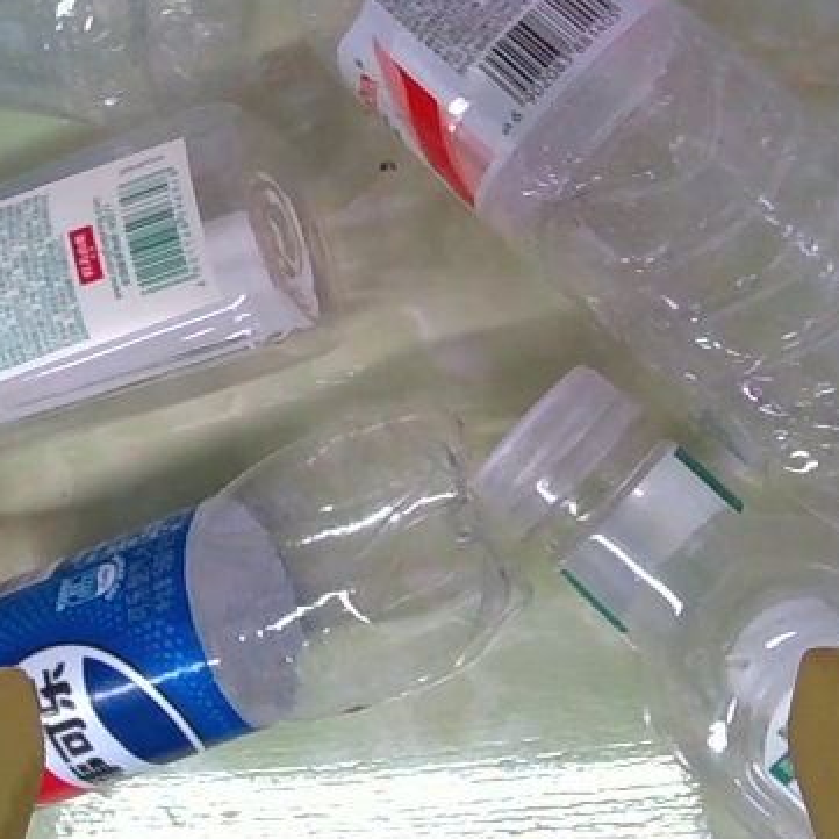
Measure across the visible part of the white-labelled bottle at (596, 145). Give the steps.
Physical size ≈ 5.8 cm
Opposite edges: (511, 241), (703, 26)
Size in pixels = √((703 − 511)² + (241 − 26)²) = 288 px
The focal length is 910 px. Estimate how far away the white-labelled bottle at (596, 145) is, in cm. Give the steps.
Distance = focal length × physical size / size in pixels = 910 × 5.8 / 288 = 18.3 cm
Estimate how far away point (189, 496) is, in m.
0.26
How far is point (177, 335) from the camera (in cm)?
19.8
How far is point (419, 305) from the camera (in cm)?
24.7
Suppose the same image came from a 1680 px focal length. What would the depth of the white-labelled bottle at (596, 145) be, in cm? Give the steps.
Distance = focal length × physical size / size in pixels = 1680 × 5.8 / 288 = 33.8 cm
